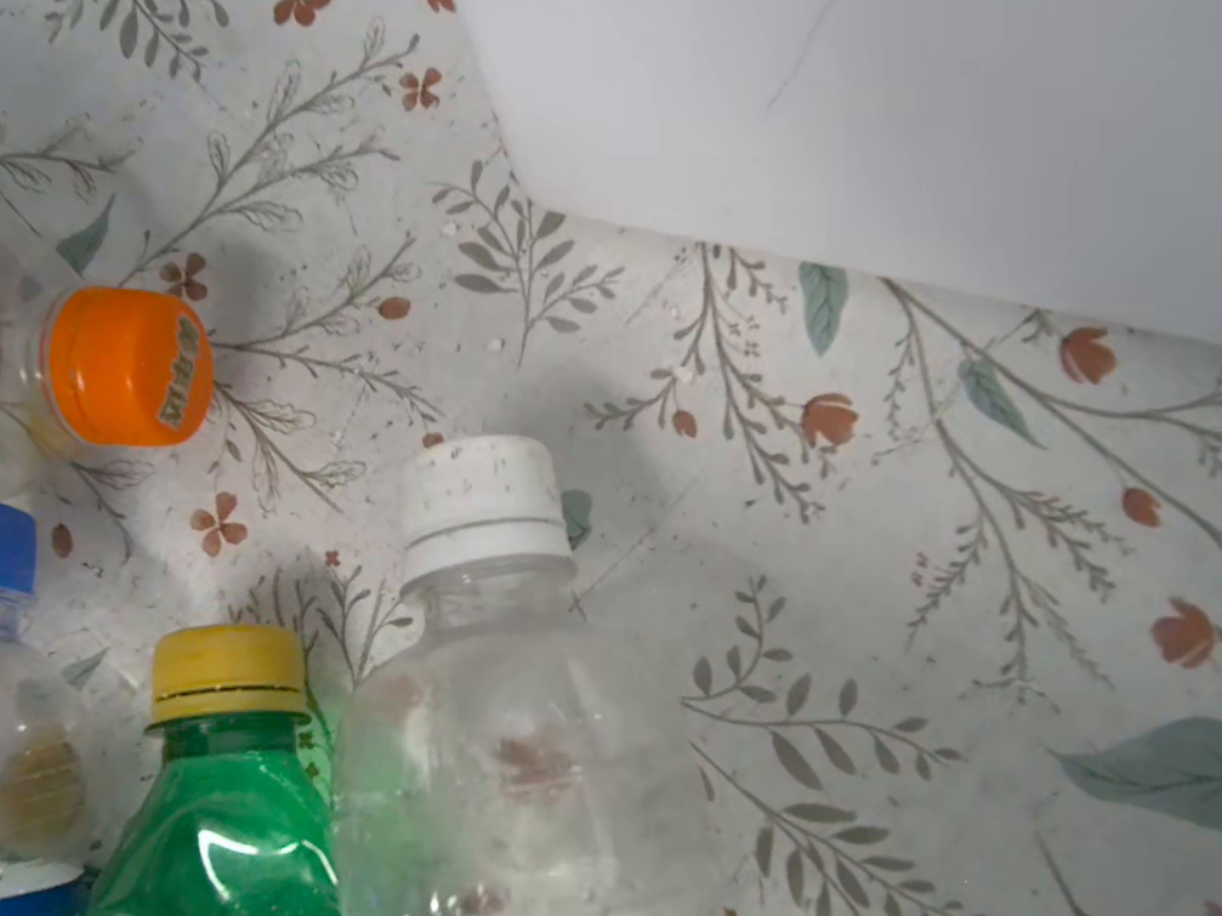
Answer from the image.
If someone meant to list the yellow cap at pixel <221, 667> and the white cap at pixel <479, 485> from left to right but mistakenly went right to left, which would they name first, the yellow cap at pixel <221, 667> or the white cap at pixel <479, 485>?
The white cap.

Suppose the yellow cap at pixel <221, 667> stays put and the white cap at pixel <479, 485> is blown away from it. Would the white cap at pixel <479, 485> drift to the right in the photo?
Yes.

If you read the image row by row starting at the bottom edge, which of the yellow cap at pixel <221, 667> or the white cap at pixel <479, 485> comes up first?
The yellow cap.

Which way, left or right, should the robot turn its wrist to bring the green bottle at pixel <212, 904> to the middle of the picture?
Left.

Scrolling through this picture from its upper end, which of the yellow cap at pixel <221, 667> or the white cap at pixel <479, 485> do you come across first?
The white cap.

